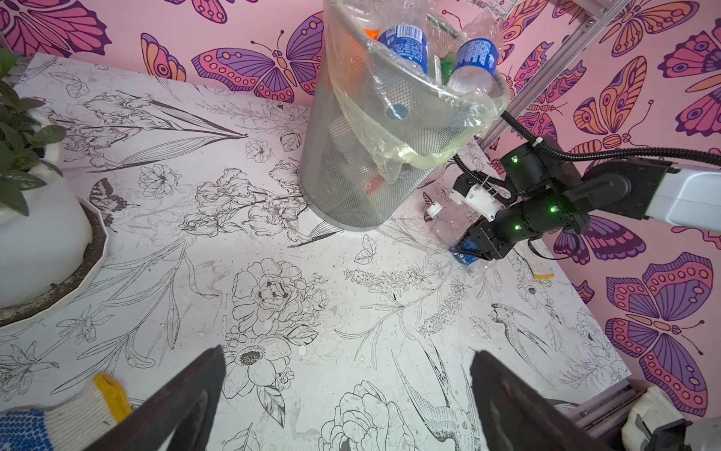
Input: Up-down offset from the TCP line to the bottle seen at 481,36, per the wrist camera?
Output: up 0.14 meters
Input: How much reach is still needed along the approach axis to get level with the bottle seen at 481,36?
Output: about 0.34 meters
Input: If you want to line up with the bottle seen at 481,36, is it a left or a right move?
Output: right
